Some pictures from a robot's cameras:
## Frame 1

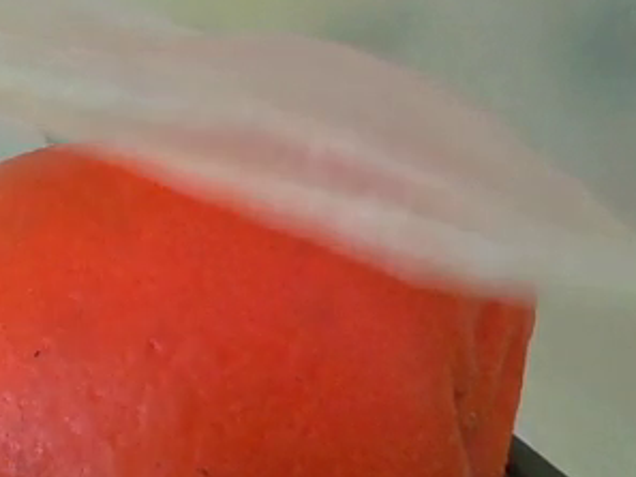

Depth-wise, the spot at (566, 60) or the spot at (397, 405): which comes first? The spot at (397, 405).
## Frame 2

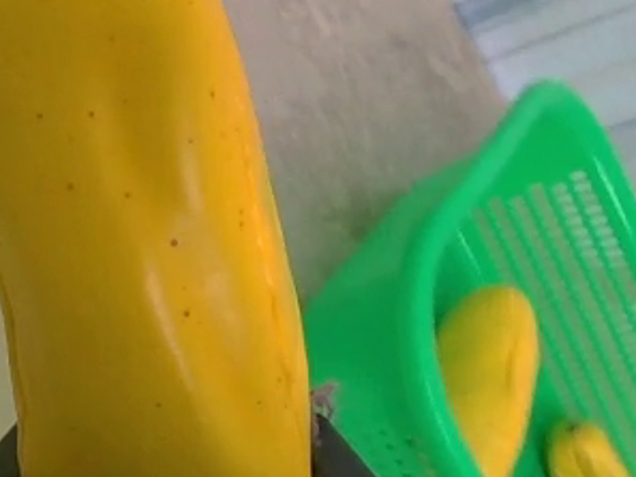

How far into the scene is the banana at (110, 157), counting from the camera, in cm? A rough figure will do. About 7 cm.
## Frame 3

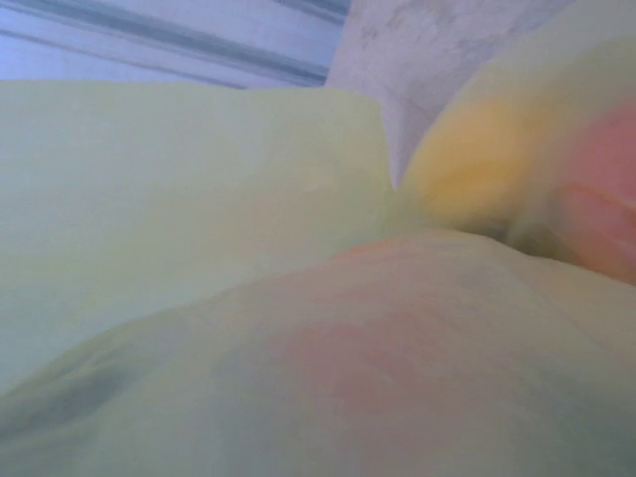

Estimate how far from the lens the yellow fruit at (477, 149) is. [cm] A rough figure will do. About 18 cm.
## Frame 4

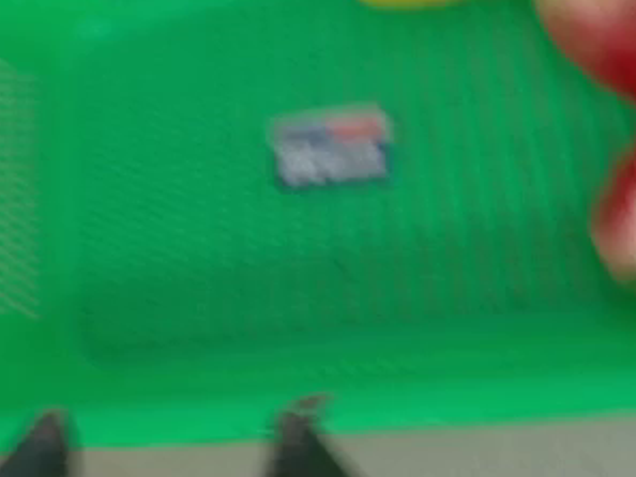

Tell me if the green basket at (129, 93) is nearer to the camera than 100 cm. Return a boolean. True
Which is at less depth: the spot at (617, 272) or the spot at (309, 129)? The spot at (617, 272).
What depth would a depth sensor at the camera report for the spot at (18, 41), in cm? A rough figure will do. About 42 cm.
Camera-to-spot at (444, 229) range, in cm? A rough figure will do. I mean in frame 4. About 38 cm.
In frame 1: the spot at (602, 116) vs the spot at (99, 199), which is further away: The spot at (602, 116).
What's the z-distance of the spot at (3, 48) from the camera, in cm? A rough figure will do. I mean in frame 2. About 6 cm.
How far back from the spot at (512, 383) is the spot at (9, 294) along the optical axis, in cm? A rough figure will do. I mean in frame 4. About 12 cm.
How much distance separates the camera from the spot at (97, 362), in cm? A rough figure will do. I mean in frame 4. About 41 cm.
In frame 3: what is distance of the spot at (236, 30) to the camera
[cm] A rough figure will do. About 40 cm.
